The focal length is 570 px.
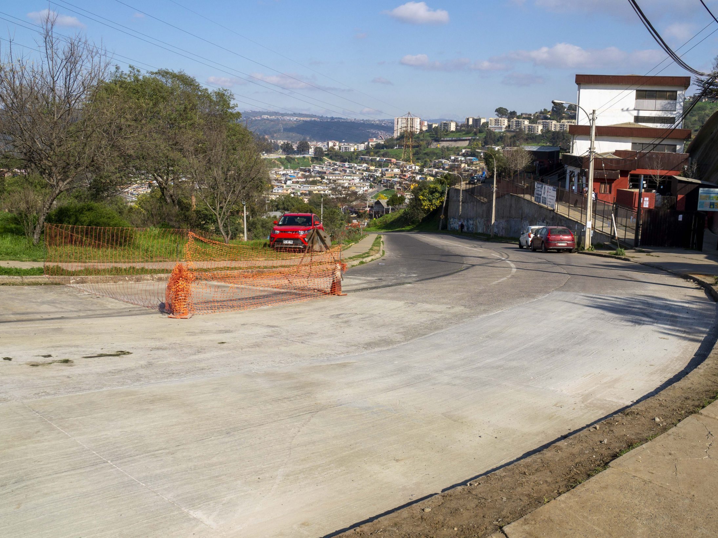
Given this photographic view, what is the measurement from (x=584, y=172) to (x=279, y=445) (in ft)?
183

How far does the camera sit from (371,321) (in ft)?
38.3

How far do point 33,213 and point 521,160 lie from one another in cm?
6621

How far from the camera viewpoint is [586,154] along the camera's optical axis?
53.7 meters

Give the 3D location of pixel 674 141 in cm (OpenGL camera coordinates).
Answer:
(3595, 1454, -6379)

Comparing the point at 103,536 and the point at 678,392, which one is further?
the point at 678,392

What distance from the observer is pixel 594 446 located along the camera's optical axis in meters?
5.21

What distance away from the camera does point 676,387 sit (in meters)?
6.86

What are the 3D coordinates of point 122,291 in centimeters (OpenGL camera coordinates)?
(-618, -59, -1504)

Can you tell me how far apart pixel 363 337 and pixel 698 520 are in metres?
6.74

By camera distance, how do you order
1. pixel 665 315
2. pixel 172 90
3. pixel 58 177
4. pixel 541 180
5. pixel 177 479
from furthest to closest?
pixel 541 180 → pixel 172 90 → pixel 58 177 → pixel 665 315 → pixel 177 479

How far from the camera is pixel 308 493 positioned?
14.8 feet

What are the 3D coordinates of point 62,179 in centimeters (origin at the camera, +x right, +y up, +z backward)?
(-1025, 310, -1991)

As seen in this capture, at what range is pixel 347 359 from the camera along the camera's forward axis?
8703 mm

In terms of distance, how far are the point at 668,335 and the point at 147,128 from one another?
22798 millimetres

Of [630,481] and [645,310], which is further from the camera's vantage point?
[645,310]

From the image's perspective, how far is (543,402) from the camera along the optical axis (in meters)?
6.70

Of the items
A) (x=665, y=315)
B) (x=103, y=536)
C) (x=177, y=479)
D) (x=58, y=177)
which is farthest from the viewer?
(x=58, y=177)

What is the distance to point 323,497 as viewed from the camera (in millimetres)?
4450

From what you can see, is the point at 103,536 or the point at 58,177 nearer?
the point at 103,536

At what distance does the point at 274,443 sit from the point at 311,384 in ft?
6.36

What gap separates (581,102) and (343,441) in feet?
248

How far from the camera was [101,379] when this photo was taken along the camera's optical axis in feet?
23.8
